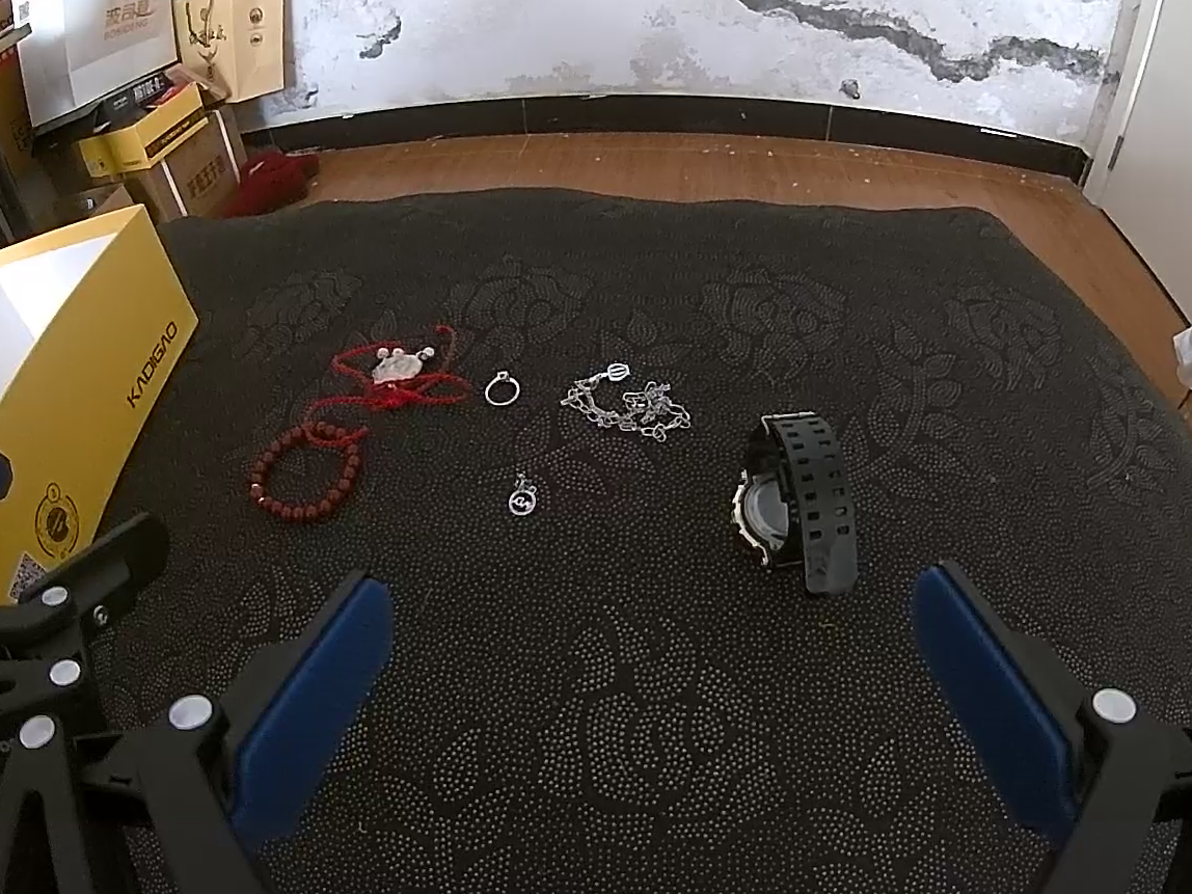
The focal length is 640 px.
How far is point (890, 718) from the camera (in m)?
0.22
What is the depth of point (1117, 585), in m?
0.25
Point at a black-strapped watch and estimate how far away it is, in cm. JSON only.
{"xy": [792, 506], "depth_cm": 23.6}
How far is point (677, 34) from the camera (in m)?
1.37
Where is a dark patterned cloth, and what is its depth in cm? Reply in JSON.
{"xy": [637, 801], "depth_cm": 20.3}
